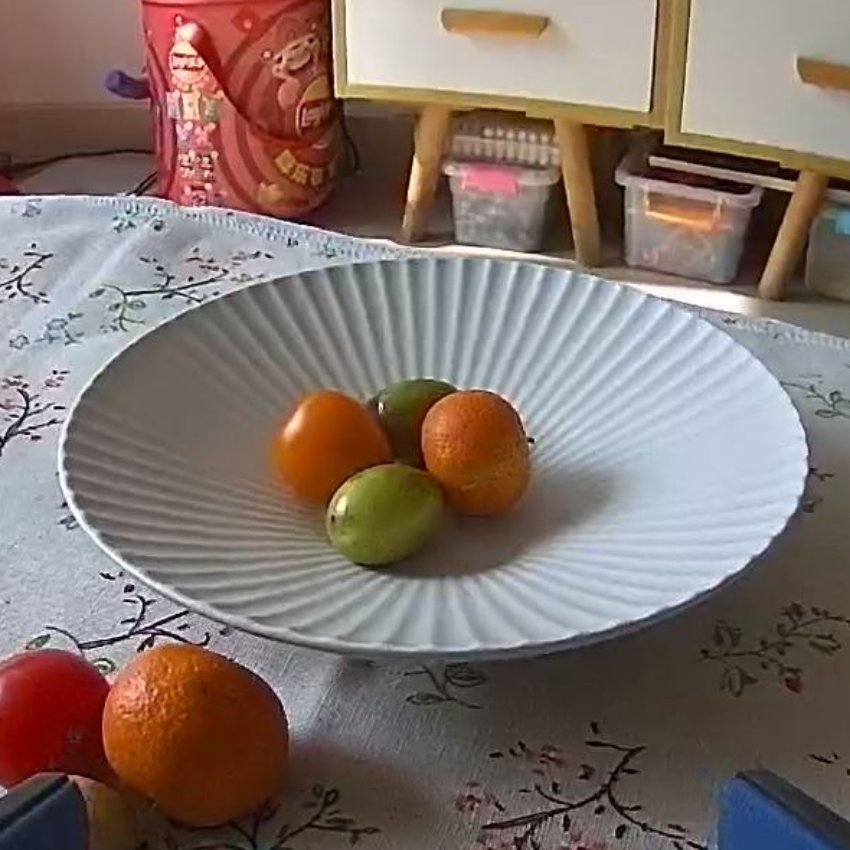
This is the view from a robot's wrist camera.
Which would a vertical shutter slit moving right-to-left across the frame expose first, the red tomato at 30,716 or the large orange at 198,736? the large orange
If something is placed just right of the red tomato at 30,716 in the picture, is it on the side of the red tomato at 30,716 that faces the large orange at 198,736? yes
